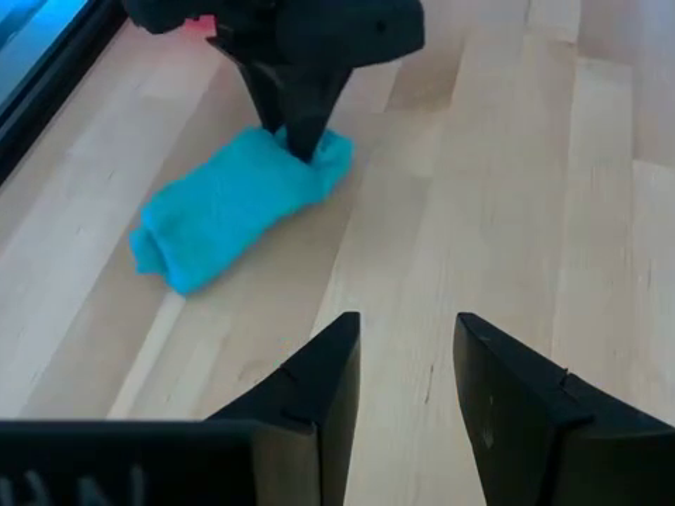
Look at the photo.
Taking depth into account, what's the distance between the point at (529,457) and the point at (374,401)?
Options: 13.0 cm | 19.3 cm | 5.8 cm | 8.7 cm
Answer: 19.3 cm
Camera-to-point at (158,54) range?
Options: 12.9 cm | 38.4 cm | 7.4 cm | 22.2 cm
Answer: 38.4 cm
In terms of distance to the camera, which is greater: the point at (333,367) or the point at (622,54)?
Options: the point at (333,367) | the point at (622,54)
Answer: the point at (622,54)
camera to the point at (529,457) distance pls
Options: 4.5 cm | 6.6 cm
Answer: 6.6 cm
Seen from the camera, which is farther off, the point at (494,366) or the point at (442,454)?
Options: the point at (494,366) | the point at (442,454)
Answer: the point at (442,454)
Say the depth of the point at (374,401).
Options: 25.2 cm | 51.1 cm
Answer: 25.2 cm
